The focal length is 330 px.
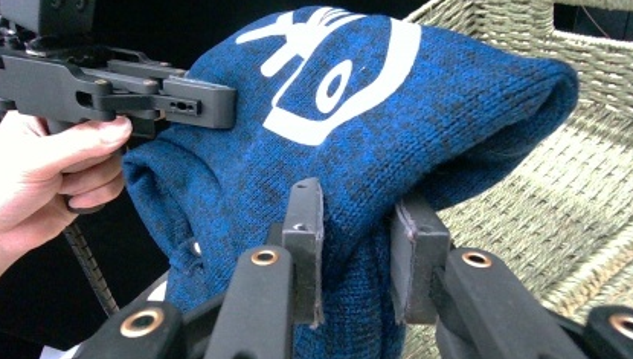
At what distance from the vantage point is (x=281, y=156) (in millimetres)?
118

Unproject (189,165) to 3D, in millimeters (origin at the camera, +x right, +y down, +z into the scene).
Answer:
(-73, -8, 192)

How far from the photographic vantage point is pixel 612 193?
253 mm

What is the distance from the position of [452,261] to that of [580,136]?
31.6cm

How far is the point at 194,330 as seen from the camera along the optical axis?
0.061 m

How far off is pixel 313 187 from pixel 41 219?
220mm

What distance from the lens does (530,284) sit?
0.773 ft

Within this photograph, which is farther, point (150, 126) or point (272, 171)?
point (150, 126)

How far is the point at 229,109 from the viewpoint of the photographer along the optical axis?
18.5 cm

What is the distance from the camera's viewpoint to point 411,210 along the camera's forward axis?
8.1 centimetres

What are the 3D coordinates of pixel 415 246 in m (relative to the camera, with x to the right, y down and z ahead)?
(0.022, 0.015, 0.072)

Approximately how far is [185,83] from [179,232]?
0.283 ft

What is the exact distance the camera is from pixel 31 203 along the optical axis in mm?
197

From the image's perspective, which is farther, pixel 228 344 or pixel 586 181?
pixel 586 181

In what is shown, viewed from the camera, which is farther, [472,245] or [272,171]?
[472,245]

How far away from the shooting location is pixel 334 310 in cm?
8.6
